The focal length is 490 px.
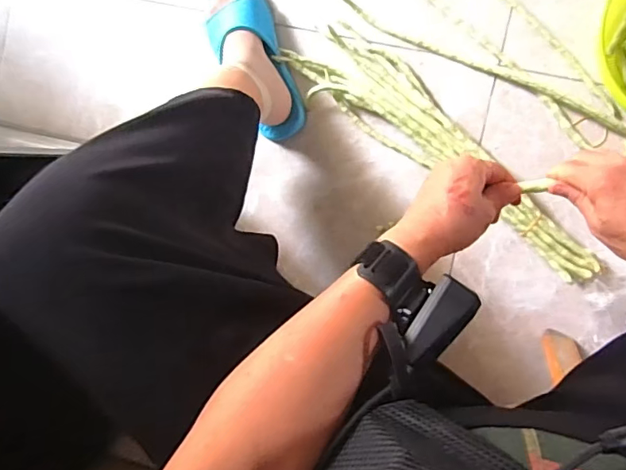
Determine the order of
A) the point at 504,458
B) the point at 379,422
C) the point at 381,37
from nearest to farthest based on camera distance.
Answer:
1. the point at 504,458
2. the point at 379,422
3. the point at 381,37

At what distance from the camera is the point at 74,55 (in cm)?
83.3

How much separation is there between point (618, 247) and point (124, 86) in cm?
75.9

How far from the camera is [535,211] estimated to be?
0.617m

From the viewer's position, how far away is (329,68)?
673 millimetres

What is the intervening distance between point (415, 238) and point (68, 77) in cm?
71.2

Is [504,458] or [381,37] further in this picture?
[381,37]

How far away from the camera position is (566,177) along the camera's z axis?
39.2cm

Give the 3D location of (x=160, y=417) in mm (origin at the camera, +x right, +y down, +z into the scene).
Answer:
(-96, 116, 349)

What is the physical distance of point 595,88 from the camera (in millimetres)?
601

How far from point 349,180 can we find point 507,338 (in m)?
0.319

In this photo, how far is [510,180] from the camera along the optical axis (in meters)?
0.413

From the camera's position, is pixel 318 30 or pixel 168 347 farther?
pixel 318 30

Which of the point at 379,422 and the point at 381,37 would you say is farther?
the point at 381,37

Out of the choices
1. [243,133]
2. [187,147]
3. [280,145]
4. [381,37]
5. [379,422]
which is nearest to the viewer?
[379,422]

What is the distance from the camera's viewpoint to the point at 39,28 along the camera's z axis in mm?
846

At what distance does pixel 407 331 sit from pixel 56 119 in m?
0.733

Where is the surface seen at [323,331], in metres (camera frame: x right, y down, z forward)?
(0.010, 0.063, 0.339)

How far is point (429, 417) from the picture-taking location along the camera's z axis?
1.070 ft

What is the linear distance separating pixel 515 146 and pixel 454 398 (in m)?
0.390

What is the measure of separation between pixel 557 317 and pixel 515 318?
2.28 inches

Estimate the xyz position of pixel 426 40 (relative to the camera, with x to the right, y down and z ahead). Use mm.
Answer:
(162, -276, 652)

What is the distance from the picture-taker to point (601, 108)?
600 millimetres
